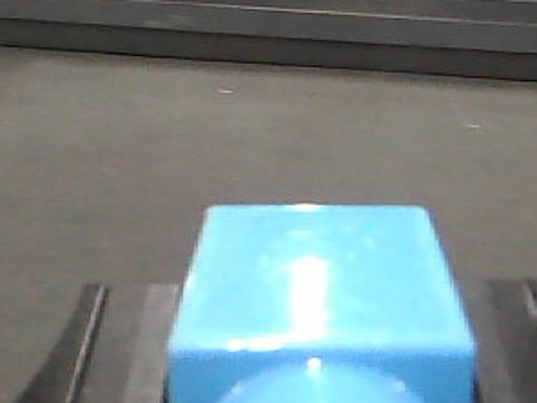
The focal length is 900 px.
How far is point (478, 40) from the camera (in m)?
1.131
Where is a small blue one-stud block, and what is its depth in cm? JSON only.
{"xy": [322, 365], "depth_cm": 8.9}
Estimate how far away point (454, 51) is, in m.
1.144
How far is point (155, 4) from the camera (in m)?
1.149
